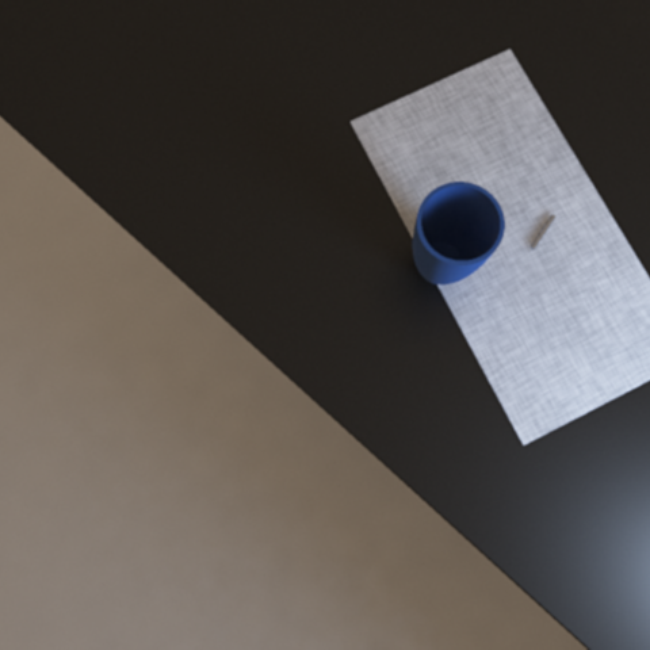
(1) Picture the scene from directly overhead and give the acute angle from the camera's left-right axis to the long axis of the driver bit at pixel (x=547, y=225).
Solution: 55 deg
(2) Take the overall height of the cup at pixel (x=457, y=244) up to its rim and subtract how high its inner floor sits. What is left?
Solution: 111 millimetres
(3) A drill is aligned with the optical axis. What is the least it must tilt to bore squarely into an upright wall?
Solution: 79 deg
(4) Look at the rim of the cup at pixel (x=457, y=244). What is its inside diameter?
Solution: 67 millimetres
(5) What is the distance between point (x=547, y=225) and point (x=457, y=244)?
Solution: 101 millimetres
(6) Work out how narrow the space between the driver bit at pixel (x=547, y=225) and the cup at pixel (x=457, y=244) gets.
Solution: 71 millimetres
